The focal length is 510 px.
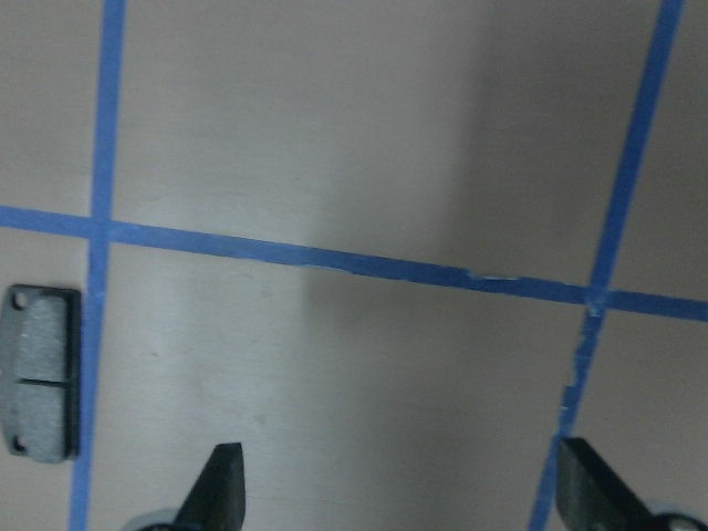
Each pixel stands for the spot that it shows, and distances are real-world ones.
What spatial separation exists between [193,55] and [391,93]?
0.090 metres

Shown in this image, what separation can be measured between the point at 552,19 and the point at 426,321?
0.148 metres

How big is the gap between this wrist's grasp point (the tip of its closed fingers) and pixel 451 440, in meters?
0.114

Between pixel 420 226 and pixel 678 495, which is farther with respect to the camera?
pixel 678 495

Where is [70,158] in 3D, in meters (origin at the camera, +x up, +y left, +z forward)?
(0.051, 0.133, 0.237)

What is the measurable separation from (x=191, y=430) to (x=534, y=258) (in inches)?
7.56

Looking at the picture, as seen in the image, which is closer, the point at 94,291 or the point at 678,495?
the point at 94,291

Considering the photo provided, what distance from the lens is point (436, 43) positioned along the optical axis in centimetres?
22.8

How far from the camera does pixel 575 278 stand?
0.812 ft

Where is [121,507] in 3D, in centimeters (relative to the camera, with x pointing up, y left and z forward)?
(-12.7, 12.5, 27.2)

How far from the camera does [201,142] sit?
236 millimetres

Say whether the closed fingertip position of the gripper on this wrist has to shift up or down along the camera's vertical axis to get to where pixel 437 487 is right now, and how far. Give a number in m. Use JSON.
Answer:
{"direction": "down", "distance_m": 0.058}

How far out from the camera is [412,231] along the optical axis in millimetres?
243

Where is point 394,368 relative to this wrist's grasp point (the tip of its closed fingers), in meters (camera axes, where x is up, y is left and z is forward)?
(0.007, -0.006, 0.096)

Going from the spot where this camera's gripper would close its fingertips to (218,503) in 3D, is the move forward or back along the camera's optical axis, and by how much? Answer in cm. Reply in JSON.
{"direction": "back", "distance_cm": 4.0}

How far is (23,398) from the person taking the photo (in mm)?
251

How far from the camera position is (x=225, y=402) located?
26.0 centimetres

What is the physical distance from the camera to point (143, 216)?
0.242 m

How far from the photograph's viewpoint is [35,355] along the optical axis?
0.804ft

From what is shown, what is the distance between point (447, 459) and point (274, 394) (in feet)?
0.313

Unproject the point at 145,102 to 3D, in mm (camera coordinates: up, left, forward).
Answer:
(75, 96, 233)

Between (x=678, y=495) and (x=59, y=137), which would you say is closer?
(x=59, y=137)

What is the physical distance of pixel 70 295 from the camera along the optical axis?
24.5 centimetres

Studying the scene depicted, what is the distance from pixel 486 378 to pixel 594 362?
0.054 meters

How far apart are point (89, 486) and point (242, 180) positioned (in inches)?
7.14
